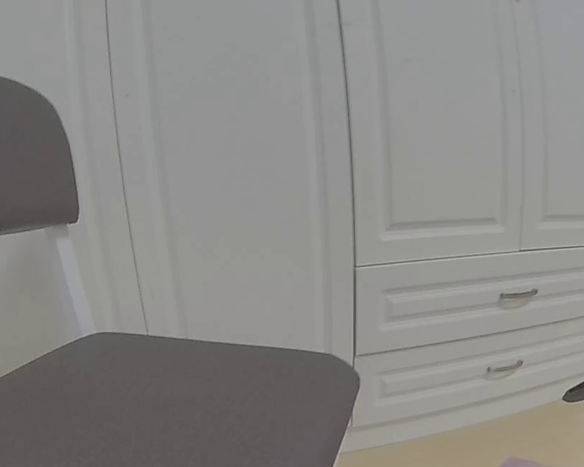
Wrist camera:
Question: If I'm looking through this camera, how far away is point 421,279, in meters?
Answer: 0.726 m

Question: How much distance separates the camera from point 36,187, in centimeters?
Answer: 40.1 cm

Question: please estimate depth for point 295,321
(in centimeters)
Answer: 69.1 cm

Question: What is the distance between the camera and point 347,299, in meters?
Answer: 0.706 m

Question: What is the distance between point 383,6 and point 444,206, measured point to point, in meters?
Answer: 0.393 m

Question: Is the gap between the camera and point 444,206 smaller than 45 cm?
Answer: no

